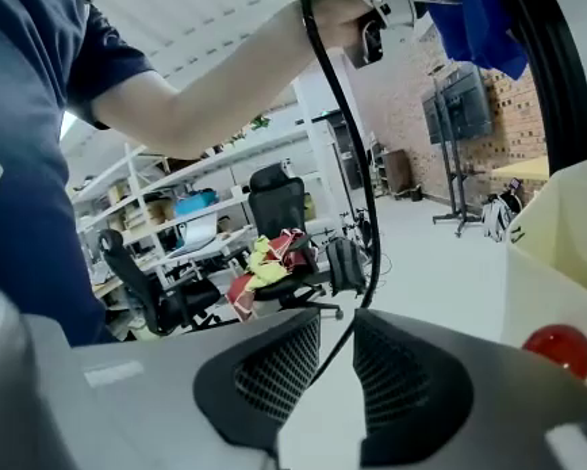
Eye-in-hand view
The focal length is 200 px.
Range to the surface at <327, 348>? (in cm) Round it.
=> It's roughly 118cm from the lens.
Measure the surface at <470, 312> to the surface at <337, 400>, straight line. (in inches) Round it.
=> Somewhere around 34in.
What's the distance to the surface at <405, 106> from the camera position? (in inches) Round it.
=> The depth is 106in.
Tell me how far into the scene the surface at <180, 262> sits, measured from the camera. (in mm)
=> Maybe 1812mm.
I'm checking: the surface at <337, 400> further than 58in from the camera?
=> No
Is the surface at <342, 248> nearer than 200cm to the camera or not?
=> Yes
